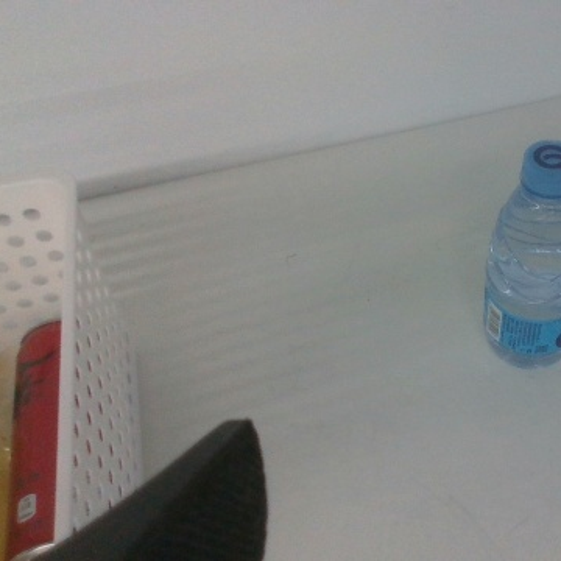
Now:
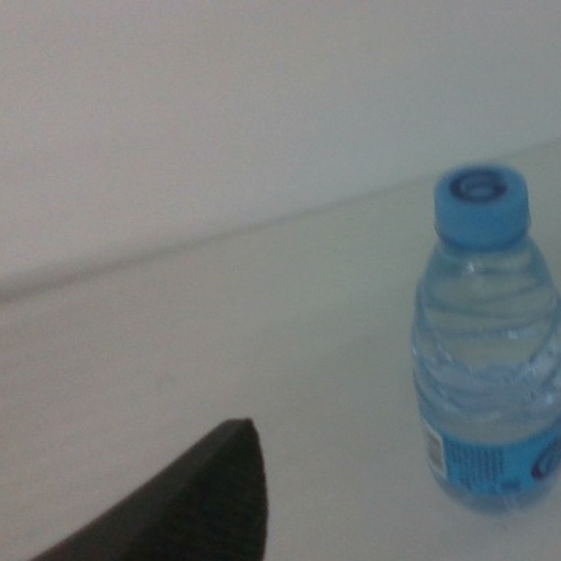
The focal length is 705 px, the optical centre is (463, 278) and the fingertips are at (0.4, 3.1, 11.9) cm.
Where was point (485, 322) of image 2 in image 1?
[542, 240]
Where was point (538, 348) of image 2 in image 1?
out of view
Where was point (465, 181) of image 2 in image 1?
[543, 152]
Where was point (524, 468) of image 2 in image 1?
[552, 338]
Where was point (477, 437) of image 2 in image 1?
[525, 314]
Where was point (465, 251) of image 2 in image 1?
[536, 196]
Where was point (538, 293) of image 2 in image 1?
out of view
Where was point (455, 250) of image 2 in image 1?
[530, 194]
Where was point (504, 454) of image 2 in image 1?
[541, 327]
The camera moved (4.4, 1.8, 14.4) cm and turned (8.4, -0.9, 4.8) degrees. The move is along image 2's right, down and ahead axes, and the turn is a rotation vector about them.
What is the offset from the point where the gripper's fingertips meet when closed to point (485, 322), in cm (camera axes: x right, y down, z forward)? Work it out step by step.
Match in image 1: (542, 240)
Lens distortion: small
Without the rotation = (542, 240) rotated by (-8.4, 0.9, -4.8) degrees = (554, 336)
Parallax in x = 554 - 485 = 69 px
Pixels from centre = 554 - 463 = 91 px
Depth = (focal length * move right - pixels from centre * move ahead) / parallax = (705 * 4.4 - 91 * 14.4) / 69 = (3102 - 1310.4) / 69 = 1791.6 / 69 = 26.0 cm
Right of the camera = (x - centre x) * depth / focal length = (485 - 463) * 26.0 / 705 = 0.8 cm
Down from the camera = (y - centre y) * depth / focal length = (322 - 278) * 26.0 / 705 = 1.6 cm
Offset = (right, down, depth) - fingertips = (0.8, 1.6, 26.0) - (0.4, 3.1, 11.9) = (0.4, -1.5, 14.1) cm
Between the fingers? no
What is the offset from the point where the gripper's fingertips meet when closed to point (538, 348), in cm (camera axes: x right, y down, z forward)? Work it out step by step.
Match in image 1: out of view, so can't triangulate
Estimated depth ~ 26.6 cm
Right of the camera = (x - centre x) * depth / focal length = (538 - 463) * 26.6 / 705 = 2.8 cm
Down from the camera = (y - centre y) * depth / focal length = (348 - 278) * 26.6 / 705 = 2.6 cm
Offset = (right, down, depth) - fingertips = (2.8, 2.6, 26.6) - (0.4, 3.1, 11.9) = (2.4, -0.5, 14.7) cm
Between the fingers? no
